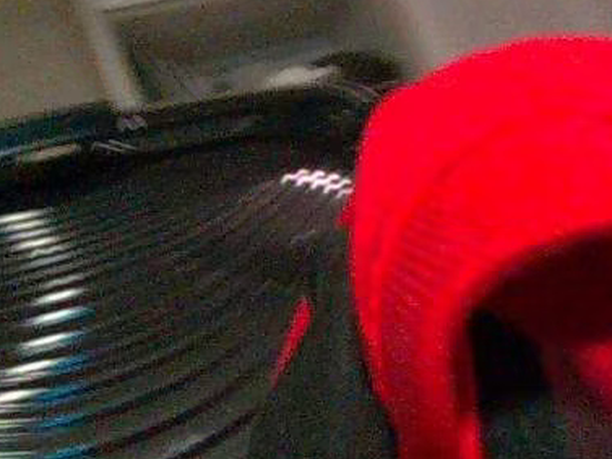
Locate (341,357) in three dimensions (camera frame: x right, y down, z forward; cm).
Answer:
(0.4, 1.2, 6.4)

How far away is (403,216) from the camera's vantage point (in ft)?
0.204

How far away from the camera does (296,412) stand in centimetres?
6.5

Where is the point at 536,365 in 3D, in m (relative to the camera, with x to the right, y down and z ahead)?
(0.022, 0.013, 0.063)

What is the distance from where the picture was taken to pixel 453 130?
2.49 inches

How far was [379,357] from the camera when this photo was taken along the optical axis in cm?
6.1

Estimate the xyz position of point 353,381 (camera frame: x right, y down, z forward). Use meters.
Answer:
(0.004, 0.014, 0.062)

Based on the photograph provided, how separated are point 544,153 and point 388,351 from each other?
23 millimetres

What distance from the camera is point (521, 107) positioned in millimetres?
63

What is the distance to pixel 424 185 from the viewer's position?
6.2 centimetres

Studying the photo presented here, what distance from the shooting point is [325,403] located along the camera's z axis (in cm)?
6.2

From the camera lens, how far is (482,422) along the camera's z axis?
60 mm

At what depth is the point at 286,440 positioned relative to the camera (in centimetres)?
6.5
